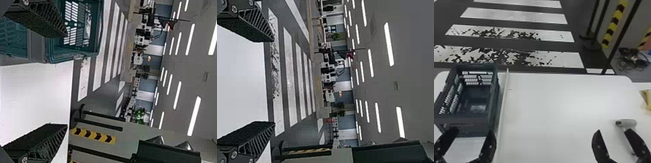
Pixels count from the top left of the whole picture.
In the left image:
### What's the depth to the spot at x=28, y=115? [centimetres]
I'd estimate 49.9 centimetres.

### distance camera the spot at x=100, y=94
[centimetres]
About 412.4 centimetres from the camera.

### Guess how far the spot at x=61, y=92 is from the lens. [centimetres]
66.2 centimetres from the camera.

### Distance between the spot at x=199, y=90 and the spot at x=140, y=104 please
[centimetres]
Best guess: 906.3 centimetres.

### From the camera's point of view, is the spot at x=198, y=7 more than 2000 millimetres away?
yep

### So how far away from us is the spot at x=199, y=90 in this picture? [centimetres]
389.3 centimetres.

